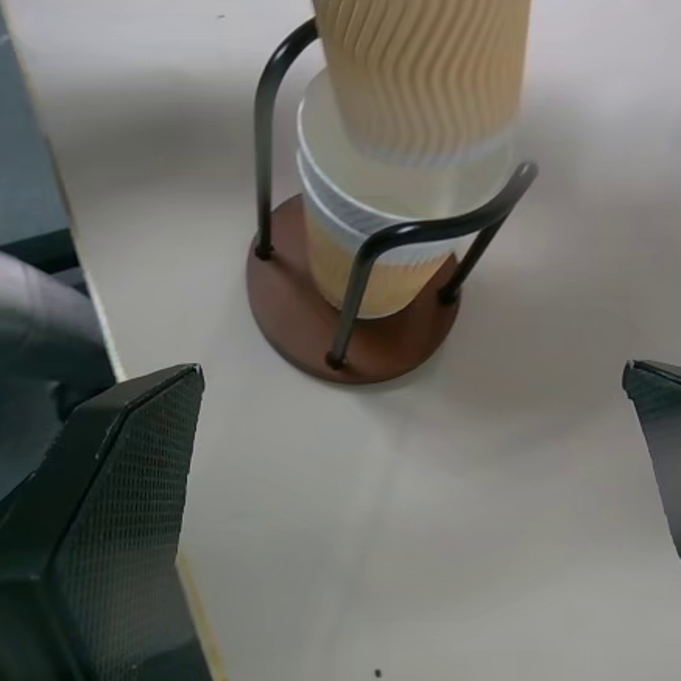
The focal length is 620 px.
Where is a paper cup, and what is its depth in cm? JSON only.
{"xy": [421, 28], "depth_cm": 13.2}
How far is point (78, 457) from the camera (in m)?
0.07
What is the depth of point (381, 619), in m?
0.26
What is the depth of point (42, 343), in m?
0.52
